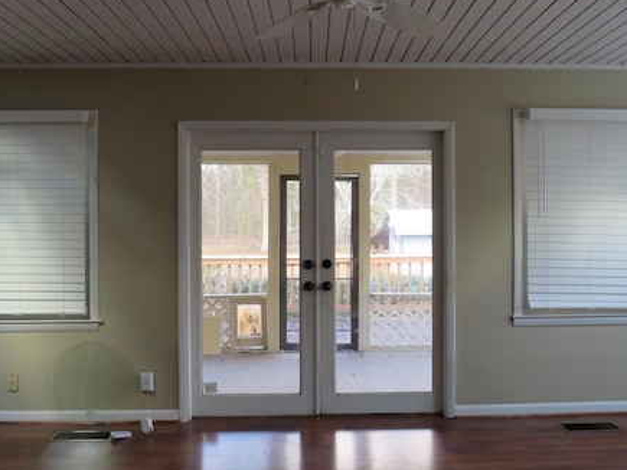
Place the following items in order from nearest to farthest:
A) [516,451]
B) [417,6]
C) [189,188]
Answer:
[417,6] → [516,451] → [189,188]

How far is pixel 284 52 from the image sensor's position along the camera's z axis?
3203mm

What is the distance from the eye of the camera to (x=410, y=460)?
9.52 ft

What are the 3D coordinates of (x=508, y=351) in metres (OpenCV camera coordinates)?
(1.41, 0.83, 3.47)

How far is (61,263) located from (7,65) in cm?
143

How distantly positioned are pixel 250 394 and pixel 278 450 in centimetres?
61

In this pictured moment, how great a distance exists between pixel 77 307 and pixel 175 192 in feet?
3.46

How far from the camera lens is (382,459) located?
2.92 meters

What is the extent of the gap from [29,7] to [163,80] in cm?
99

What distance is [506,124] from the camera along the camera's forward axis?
11.1 ft

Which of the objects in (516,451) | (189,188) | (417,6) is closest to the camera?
(417,6)

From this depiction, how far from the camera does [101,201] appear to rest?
11.5ft

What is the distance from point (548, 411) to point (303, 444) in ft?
5.86

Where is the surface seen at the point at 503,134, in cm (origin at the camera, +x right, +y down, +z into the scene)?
(138, -73, 340)

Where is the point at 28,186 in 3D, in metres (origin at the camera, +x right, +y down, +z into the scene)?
(-1.98, -0.34, 3.49)

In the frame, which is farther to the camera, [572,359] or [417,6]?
[572,359]

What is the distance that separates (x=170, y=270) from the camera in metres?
3.51

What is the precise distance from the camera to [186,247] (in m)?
3.49

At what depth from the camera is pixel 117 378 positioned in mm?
3552

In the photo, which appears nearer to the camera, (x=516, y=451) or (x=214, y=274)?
(x=516, y=451)

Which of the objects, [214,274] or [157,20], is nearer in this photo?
[157,20]

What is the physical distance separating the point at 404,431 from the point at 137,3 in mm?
3028

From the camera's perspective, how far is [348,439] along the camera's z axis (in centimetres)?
320
